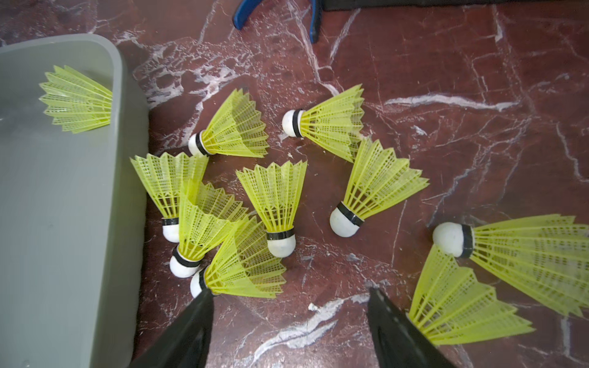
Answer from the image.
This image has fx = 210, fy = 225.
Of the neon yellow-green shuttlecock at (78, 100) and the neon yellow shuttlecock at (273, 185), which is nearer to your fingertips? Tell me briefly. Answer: Pretty sure it's the neon yellow shuttlecock.
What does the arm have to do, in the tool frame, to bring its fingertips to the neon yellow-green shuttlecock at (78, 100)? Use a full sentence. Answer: Go 22.2 cm to the left, 6.2 cm up and 16.3 cm forward.
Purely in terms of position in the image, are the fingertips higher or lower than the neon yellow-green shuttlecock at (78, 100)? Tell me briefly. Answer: In the image, the fingertips appear lower than the neon yellow-green shuttlecock at (78, 100).
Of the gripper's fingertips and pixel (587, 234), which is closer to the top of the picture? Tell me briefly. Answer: Pixel (587, 234) is closer to the top edge than the gripper's fingertips.
